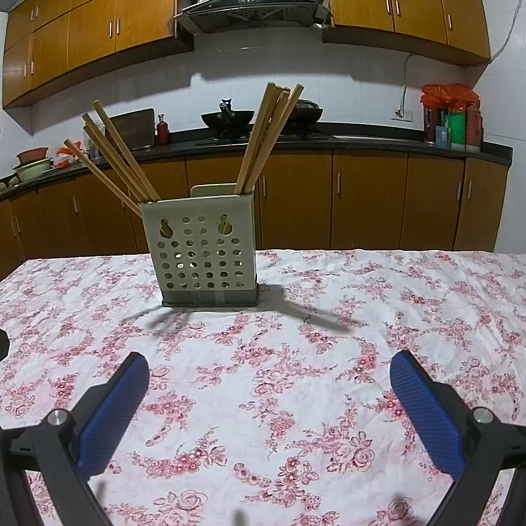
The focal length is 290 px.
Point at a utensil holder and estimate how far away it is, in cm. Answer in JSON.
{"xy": [201, 243], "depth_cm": 33.0}
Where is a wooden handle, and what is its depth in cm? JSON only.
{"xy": [271, 94], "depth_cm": 22.3}
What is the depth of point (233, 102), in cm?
172.4
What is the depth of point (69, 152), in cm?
175.0
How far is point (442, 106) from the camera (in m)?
1.488
